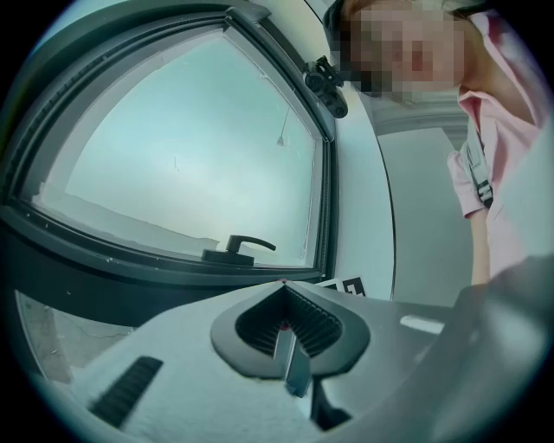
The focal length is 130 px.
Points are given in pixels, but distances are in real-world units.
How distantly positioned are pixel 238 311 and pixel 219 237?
232 mm

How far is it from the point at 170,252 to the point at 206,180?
0.515 feet

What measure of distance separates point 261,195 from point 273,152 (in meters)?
0.160

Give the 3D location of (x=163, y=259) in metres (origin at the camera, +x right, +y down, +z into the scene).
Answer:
(-0.159, 0.053, 0.139)

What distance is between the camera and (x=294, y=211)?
501 mm

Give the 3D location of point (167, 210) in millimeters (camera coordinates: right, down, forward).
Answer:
(-203, -16, 191)

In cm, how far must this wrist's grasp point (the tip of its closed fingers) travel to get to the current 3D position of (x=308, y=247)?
47.9

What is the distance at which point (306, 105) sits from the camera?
0.506 metres

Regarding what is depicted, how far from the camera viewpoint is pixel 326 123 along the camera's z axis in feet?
1.943

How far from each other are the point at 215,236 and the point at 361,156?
2.694 ft

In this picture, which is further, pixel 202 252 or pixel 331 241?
pixel 331 241

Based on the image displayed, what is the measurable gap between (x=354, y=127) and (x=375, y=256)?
844 mm

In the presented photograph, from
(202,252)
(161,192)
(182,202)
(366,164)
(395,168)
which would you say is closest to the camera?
(161,192)

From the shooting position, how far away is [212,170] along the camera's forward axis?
25.8cm

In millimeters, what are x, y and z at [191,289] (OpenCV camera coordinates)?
(-134, 105, 162)

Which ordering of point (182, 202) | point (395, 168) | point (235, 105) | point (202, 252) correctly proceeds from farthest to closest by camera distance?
point (395, 168)
point (235, 105)
point (202, 252)
point (182, 202)

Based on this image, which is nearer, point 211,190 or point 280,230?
point 211,190

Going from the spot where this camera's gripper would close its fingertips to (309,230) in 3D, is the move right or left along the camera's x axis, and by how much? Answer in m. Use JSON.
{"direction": "right", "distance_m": 0.122}

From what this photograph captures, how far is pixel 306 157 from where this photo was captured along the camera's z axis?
59.3cm

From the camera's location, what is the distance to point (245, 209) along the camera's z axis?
0.325 meters

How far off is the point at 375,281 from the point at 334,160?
2.087 feet

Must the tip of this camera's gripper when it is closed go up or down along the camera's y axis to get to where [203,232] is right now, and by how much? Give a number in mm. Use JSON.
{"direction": "up", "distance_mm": 28}

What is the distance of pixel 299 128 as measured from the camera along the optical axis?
554 mm

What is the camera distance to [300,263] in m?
0.531

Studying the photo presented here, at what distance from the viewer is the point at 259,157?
14.28 inches

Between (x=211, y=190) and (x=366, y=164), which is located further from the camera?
(x=366, y=164)

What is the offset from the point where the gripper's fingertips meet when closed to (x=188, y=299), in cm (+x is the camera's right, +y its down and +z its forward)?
(-14.8, 6.7, 4.6)
